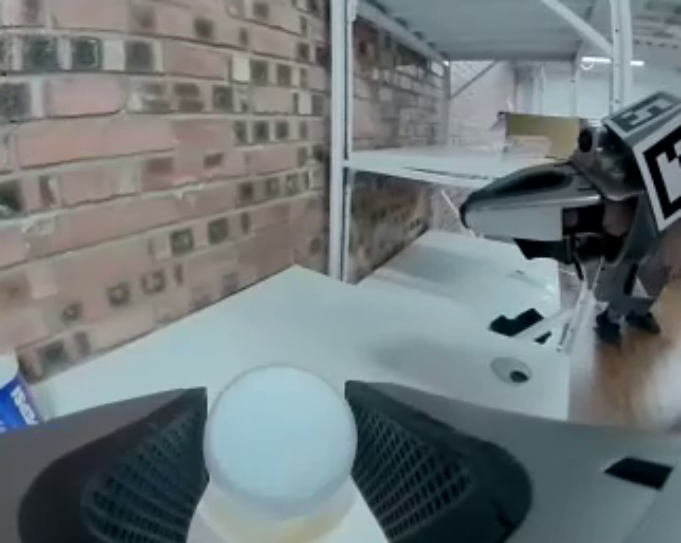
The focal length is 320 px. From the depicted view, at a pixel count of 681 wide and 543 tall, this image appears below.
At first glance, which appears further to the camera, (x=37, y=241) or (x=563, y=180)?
(x=37, y=241)

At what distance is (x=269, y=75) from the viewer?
0.560 meters

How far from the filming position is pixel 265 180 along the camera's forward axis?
637mm

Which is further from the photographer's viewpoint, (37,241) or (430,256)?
(430,256)

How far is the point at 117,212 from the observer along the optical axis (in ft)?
1.301

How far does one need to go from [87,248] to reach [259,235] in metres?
0.354

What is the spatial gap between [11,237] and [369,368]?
53.5 cm

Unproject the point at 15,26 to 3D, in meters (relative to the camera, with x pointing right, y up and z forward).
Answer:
(-0.384, 0.286, 0.191)

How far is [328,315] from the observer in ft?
2.010

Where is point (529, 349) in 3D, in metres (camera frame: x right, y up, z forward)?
(0.324, -0.139, 0.529)

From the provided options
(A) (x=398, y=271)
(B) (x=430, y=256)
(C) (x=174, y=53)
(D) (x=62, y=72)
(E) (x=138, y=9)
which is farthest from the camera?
(B) (x=430, y=256)

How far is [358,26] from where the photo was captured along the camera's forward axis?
0.758 m

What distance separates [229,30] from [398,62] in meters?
0.765

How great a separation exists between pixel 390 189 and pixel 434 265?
0.329 m

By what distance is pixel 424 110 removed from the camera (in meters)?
1.309

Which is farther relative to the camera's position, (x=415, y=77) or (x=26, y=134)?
(x=415, y=77)

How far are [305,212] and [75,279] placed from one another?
536 millimetres

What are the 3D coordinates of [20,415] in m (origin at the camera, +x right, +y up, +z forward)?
(-0.284, -0.150, 0.202)

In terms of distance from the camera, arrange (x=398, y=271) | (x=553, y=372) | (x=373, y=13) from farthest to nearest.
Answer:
(x=398, y=271), (x=373, y=13), (x=553, y=372)

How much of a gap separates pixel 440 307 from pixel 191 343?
69.0 centimetres

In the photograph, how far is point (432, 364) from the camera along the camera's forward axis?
1.646ft

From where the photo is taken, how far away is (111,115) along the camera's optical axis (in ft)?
1.119

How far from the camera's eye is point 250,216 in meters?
0.631
